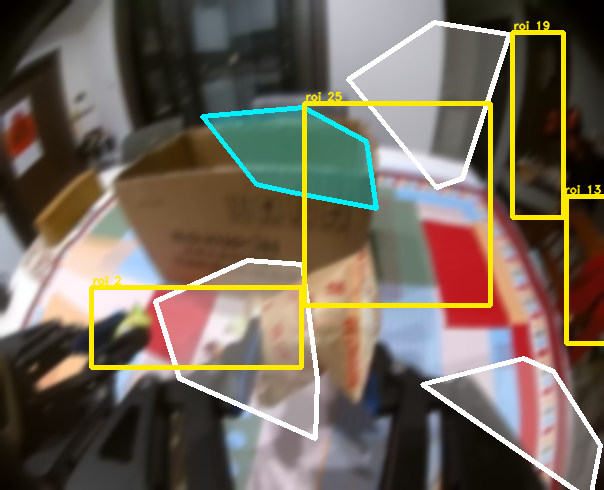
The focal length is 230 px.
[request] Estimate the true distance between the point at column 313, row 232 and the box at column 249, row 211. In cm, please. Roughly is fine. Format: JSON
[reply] {"value_cm": 4}
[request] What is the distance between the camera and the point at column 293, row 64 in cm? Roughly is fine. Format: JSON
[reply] {"value_cm": 97}
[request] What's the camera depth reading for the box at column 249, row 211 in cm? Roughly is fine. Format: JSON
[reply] {"value_cm": 15}
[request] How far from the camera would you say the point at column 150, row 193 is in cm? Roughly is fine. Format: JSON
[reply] {"value_cm": 15}
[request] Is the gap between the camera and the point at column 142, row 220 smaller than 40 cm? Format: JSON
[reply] {"value": true}
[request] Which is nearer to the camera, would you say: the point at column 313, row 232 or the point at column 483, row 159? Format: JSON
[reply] {"value": "point at column 313, row 232"}
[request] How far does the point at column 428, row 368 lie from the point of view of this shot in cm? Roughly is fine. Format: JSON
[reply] {"value_cm": 18}
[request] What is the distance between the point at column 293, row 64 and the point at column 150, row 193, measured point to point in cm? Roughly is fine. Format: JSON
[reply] {"value_cm": 133}
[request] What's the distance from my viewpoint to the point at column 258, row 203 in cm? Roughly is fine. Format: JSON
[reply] {"value_cm": 14}
